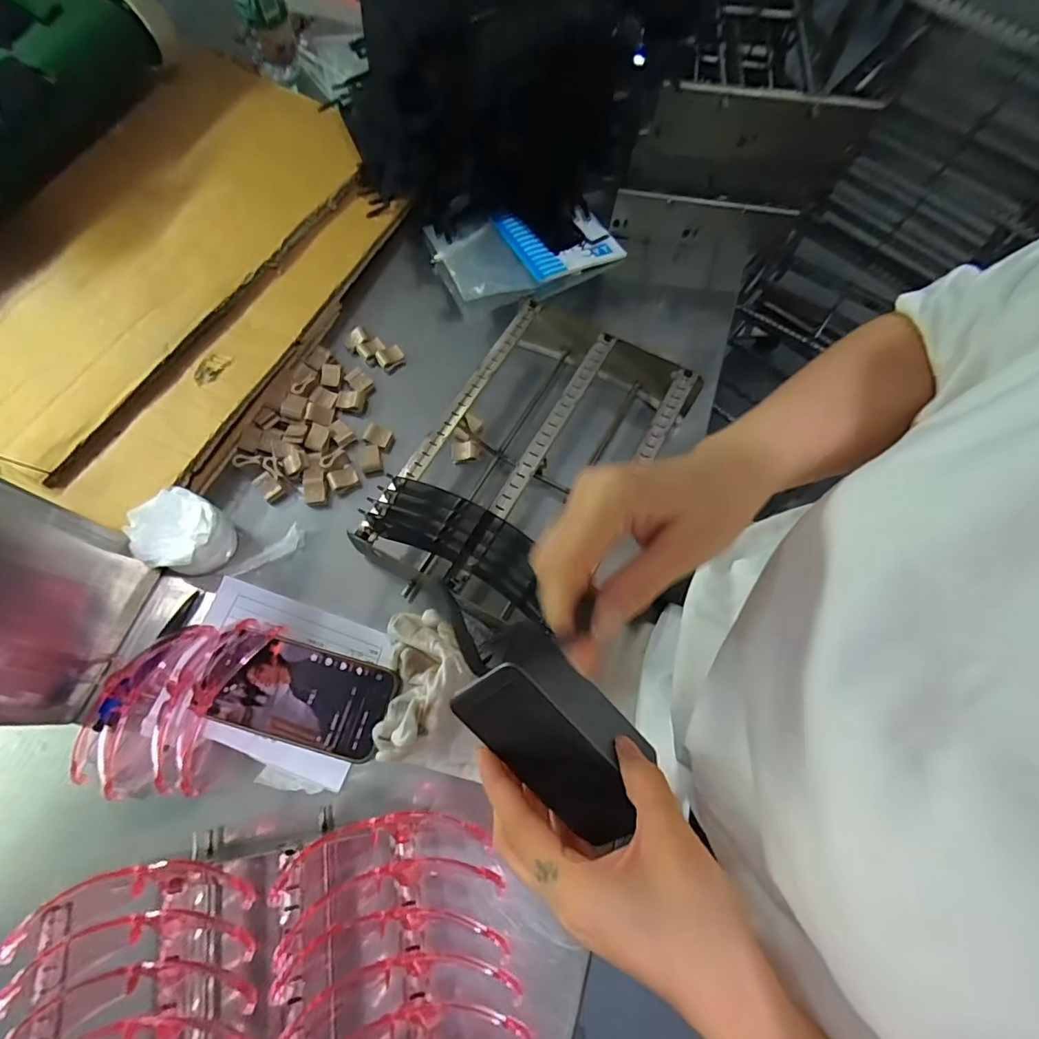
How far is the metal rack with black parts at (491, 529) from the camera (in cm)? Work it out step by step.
Edges: (622, 339), (441, 581)
Actual span ≈ 29.3 cm
Span in the image = sqrt((622 - 441)^2 + (581 - 339)^2) = 302 px
Focal length ≈ 520 px
Distance = focal length * actual span / span in the image = 520 * 29.3 / 302 = 50.5 cm
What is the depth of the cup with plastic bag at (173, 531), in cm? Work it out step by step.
Edges: (124, 533), (237, 533)
Actual span ≈ 10.1 cm
Span in the image = 237 - 124 = 113 px
Distance = focal length * actual span / span in the image = 520 * 10.1 / 113 = 46.5 cm
